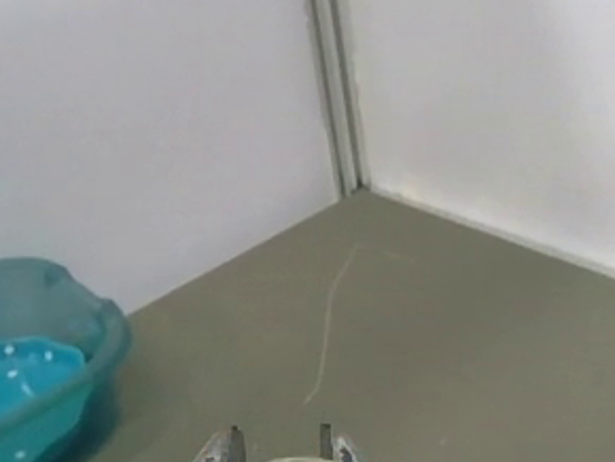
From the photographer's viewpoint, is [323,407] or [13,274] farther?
[13,274]

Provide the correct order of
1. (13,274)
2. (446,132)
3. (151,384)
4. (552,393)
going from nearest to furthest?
(552,393) → (151,384) → (13,274) → (446,132)

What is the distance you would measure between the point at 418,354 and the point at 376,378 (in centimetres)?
4.2

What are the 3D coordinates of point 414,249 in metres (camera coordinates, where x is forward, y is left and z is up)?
(0.808, -0.103, -0.019)

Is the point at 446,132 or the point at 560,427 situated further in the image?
the point at 446,132

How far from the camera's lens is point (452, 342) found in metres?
0.67

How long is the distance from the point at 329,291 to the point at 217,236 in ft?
0.59

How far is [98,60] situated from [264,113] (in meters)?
0.19

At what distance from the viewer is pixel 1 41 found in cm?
71.4

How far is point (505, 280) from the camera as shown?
2.417 feet

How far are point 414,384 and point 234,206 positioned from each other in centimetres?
34.6

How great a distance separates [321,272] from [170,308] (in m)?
0.15

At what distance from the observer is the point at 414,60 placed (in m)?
0.85

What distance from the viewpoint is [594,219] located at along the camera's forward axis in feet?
2.44

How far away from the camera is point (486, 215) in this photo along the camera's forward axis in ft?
2.75

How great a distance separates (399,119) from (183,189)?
0.24 metres

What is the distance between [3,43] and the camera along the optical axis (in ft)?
2.35

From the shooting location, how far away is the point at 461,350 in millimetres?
656

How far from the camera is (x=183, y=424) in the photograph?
2.062 ft

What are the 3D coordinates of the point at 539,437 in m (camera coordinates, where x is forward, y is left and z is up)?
(0.555, -0.159, -0.141)

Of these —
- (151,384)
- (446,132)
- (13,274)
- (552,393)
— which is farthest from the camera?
(446,132)

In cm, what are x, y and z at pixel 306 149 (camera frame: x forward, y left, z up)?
(94.1, 0.1, 8.8)
